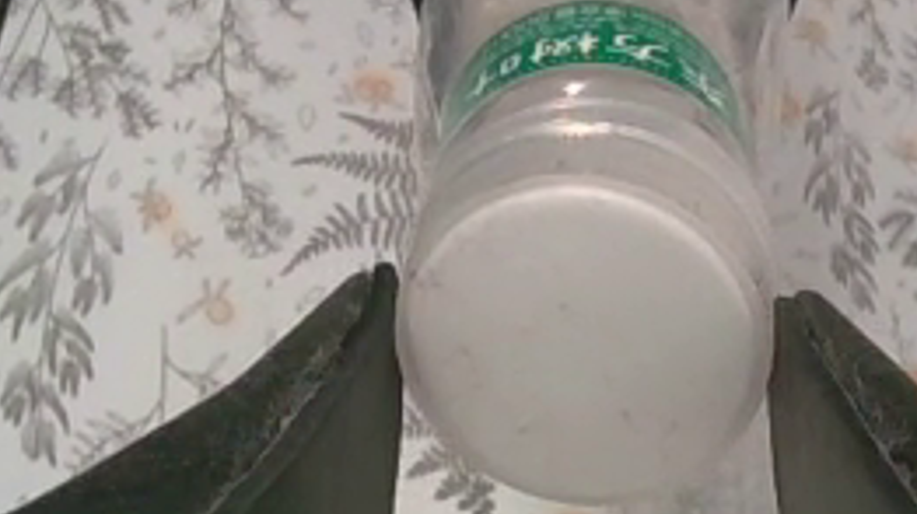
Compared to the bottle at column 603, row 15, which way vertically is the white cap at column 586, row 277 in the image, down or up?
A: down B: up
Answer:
A
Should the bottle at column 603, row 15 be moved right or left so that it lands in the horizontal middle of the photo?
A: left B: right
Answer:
A
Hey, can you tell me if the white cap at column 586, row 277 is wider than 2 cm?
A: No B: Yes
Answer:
B
